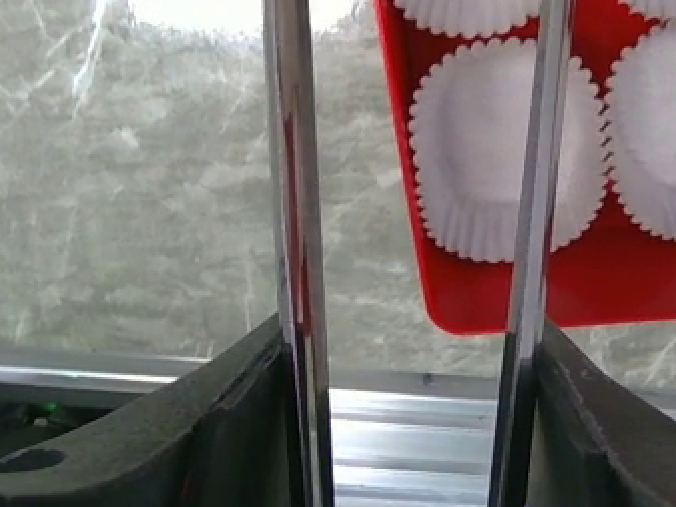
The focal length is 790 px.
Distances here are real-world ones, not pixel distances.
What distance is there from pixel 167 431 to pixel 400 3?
0.175 meters

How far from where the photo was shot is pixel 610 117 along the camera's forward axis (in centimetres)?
23.8

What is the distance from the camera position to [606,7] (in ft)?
0.767

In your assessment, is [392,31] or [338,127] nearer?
[392,31]

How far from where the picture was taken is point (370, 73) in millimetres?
275

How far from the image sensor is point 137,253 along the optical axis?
333 mm

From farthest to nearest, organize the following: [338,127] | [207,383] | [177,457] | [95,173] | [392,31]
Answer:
[95,173] → [338,127] → [392,31] → [207,383] → [177,457]

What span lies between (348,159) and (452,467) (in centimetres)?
16.2

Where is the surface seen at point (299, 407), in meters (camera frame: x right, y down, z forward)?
(-0.006, 0.025, 0.133)

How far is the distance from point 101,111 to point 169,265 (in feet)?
0.224

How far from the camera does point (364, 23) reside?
0.266m

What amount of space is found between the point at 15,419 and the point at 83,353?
0.140 feet

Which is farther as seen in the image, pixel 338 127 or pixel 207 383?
pixel 338 127

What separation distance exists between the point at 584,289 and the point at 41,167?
21.0 cm

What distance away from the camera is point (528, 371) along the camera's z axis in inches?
4.63

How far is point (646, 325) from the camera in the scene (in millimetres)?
312

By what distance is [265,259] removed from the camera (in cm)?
32.4

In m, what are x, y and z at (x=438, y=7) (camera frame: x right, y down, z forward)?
(0.031, -0.075, 0.236)

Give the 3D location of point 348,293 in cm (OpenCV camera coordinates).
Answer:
(0.5, 1.6, 32.6)

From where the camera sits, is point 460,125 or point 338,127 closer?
point 460,125

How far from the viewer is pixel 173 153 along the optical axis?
1.002 ft

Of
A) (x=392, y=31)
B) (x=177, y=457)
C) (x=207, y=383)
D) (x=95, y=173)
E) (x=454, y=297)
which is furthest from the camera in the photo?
(x=95, y=173)

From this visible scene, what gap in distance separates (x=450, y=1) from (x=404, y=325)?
144mm
